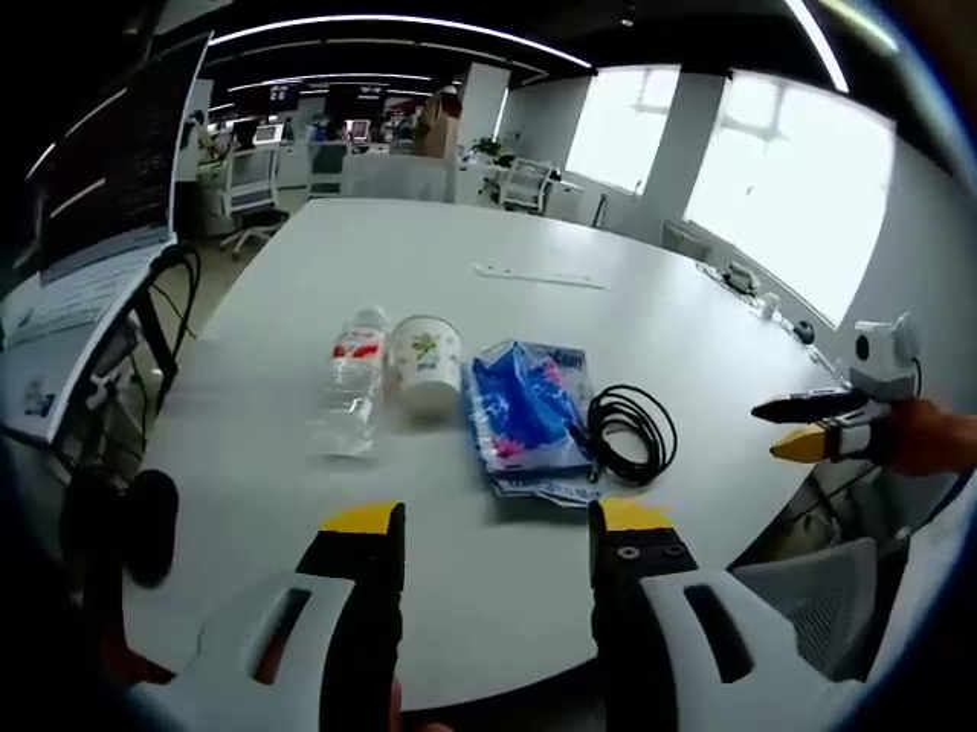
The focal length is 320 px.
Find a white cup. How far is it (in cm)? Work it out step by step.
Position in the image: (425, 342)
Edge pixels: (425, 316), (425, 417)
Size in the image = 417 − 316 = 101 px
Physical size ≈ 9.6 cm
Distance from the camera = focal length × physical size ÷ size in the image = 320 × 9.6 ÷ 101 = 30.4 cm
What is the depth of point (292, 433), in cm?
23.9
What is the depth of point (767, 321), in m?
1.033
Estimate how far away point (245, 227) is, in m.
2.080
